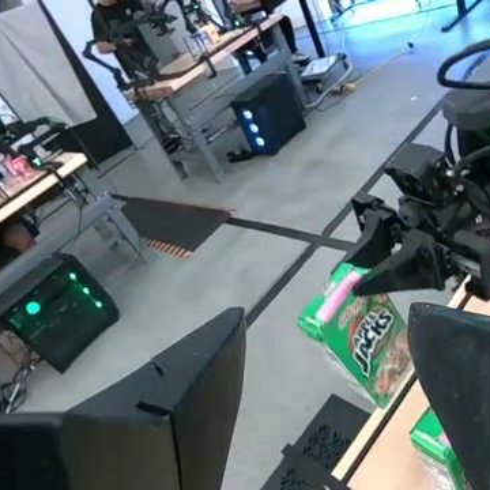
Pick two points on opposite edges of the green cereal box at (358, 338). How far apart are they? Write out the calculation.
Actual size ≈ 7.4 cm
Opposite edges: (336, 360), (393, 306)
Size in pixels = √((393 - 336)² + (360 - 306)²) = 79 px
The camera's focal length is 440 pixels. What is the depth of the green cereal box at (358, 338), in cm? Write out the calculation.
Depth = focal length · actual size / size in pixels = 440 · 7.4 / 79 = 41.2 cm
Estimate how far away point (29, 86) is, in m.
3.158
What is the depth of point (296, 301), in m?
2.147
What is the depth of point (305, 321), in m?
0.384
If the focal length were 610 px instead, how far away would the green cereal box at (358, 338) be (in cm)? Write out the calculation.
Depth = focal length · actual size / size in pixels = 610 · 7.4 / 79 = 57.1 cm
